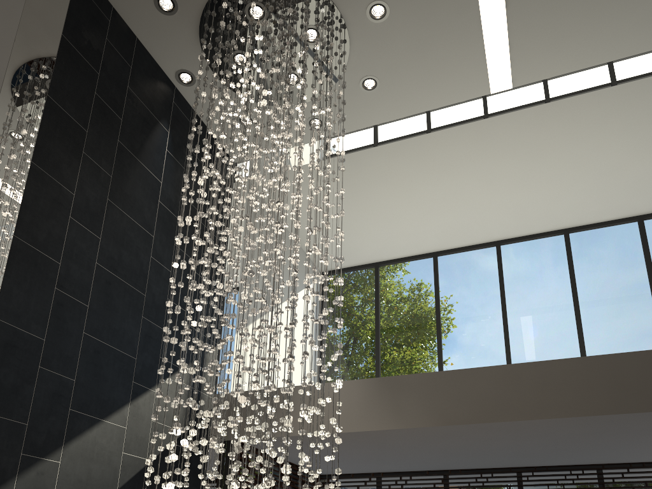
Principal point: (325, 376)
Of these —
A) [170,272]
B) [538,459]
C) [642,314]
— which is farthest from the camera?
[642,314]

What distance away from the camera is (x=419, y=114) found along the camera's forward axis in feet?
18.1

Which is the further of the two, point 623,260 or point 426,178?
point 623,260

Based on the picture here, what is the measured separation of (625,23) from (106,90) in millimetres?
4264

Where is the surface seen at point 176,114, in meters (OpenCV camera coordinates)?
(-1.42, -2.49, 5.21)

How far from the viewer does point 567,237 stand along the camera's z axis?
285 inches

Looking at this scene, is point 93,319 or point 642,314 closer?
point 93,319

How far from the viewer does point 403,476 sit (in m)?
6.99

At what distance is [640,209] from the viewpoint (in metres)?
6.87

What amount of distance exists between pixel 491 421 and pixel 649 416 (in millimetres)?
1182

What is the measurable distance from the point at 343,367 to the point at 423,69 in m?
3.96

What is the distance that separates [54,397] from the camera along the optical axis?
3.56 metres

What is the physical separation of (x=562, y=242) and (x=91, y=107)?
581 centimetres

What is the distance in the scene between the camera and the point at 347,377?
7795 mm

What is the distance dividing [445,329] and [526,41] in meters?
3.56

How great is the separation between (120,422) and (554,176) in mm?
5415

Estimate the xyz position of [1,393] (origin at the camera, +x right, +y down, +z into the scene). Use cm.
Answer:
(-190, 10, 321)

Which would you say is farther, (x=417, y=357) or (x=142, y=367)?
(x=417, y=357)

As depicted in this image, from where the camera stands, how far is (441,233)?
7445 mm

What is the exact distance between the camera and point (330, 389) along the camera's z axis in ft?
17.1

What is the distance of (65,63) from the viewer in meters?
3.94

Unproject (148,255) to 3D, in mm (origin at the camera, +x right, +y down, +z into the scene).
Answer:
(-1491, -1012, 4601)

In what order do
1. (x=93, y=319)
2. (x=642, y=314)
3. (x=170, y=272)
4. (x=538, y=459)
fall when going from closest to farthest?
(x=93, y=319)
(x=170, y=272)
(x=538, y=459)
(x=642, y=314)
